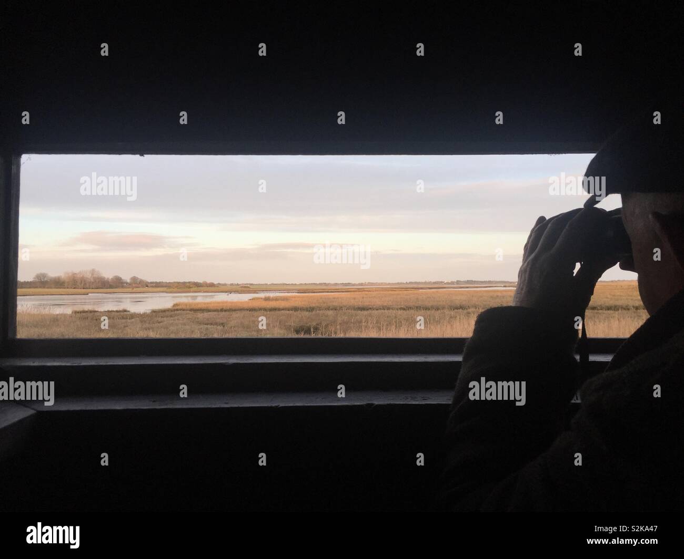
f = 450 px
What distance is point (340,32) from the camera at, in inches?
36.0 inches
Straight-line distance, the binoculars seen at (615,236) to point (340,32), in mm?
655 millimeters
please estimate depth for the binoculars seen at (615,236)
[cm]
63.6 centimeters
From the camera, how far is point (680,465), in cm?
41.4 centimeters
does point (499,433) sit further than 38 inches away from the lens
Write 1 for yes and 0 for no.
0
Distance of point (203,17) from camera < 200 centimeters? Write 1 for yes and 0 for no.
1
